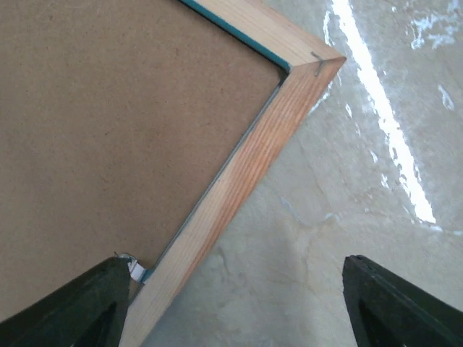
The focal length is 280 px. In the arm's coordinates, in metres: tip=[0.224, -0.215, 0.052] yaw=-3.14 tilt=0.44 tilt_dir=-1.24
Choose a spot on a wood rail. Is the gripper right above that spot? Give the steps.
Wood rail: at (239, 181)
Spot straight below the gripper: (249, 240)
Offset right in the picture: about -0.004 m
Offset up in the picture: about 0.030 m
Picture right, in the arm's axes = (cos(yaw), sin(yaw)) = (cos(-3.14), sin(-3.14)) = (-1.000, -0.002)
Picture up, in the arm's axes = (-sin(yaw), cos(yaw)) = (0.002, -1.000)
Move = offset right * picture right + offset up * picture up = -0.004 * (-1.000, -0.002) + 0.030 * (0.002, -1.000) = (0.004, -0.030) m
Target = tip + move = (0.224, -0.215) + (0.004, -0.030) = (0.228, -0.245) m
Distance to move = sqrt(0.004^2 + (-0.030)^2) = 0.030 m
Lined up (within 0.02 m)? 0.030 >= 0.02, so no
